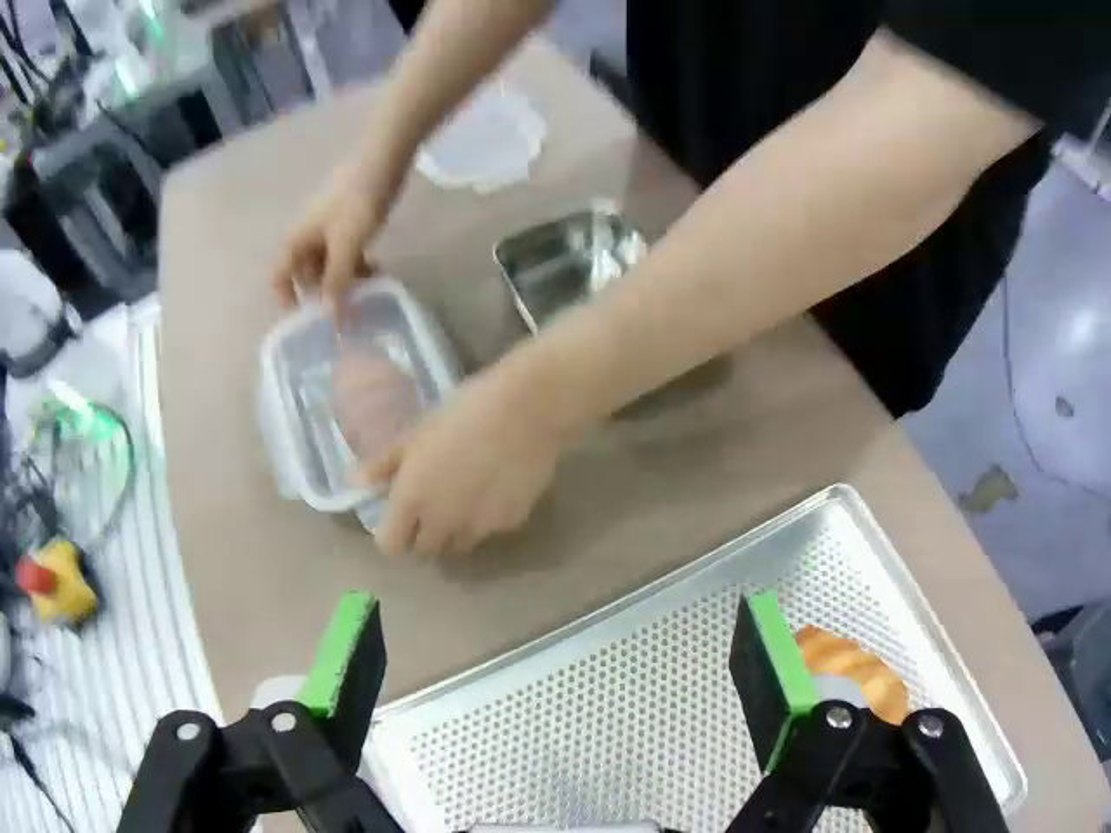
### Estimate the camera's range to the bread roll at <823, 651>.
around 36.9 centimeters

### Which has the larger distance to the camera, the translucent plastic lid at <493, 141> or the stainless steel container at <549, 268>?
the translucent plastic lid

